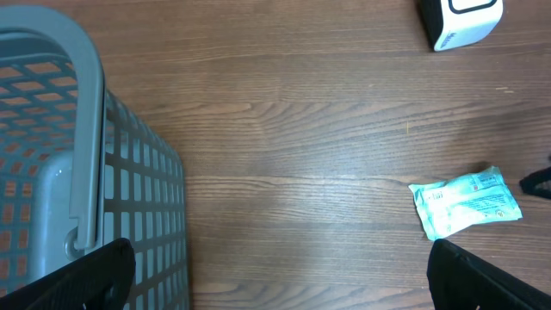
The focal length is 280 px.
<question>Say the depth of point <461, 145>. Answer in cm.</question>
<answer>43.4</answer>
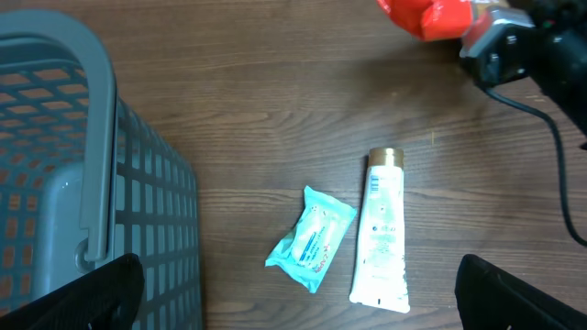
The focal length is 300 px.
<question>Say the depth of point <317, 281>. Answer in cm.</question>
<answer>40.8</answer>
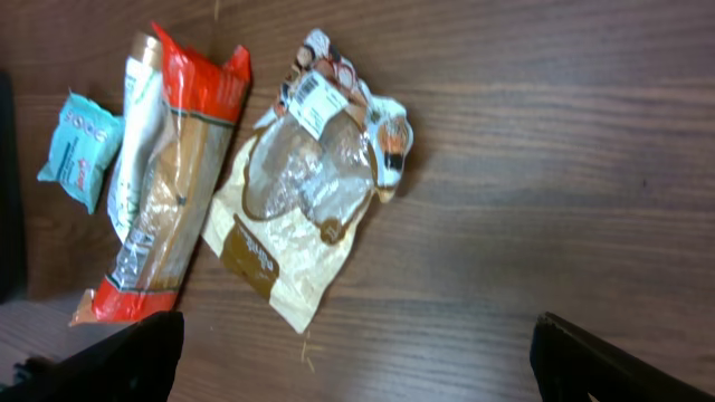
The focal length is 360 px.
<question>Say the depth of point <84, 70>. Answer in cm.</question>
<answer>43.7</answer>
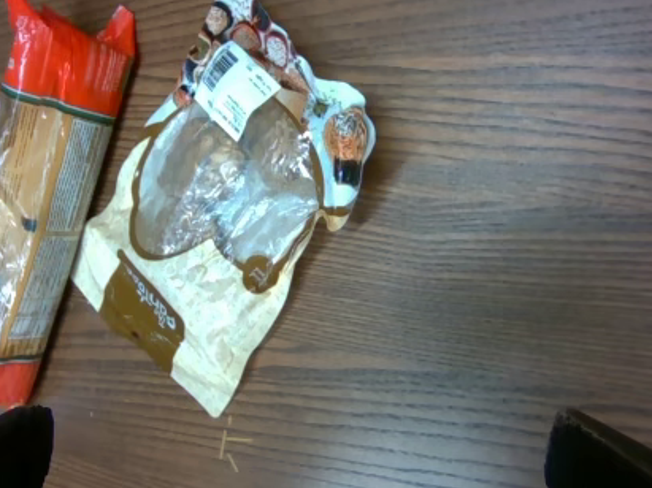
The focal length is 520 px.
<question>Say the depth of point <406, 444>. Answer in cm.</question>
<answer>29.2</answer>
